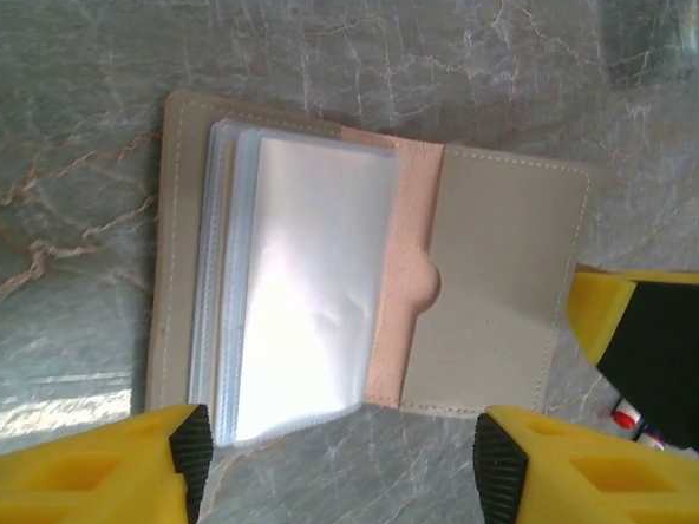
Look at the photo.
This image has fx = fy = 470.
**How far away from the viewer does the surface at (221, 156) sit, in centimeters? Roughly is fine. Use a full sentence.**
The depth of the surface at (221, 156) is 13 cm.

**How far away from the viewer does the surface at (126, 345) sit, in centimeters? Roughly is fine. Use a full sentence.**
The depth of the surface at (126, 345) is 13 cm.

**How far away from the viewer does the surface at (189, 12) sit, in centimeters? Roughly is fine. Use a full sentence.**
The depth of the surface at (189, 12) is 12 cm.

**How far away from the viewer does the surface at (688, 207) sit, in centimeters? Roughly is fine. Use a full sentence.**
The depth of the surface at (688, 207) is 36 cm.

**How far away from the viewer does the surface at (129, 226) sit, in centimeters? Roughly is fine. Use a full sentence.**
The depth of the surface at (129, 226) is 13 cm.

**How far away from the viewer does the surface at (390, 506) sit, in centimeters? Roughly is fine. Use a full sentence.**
The depth of the surface at (390, 506) is 22 cm.

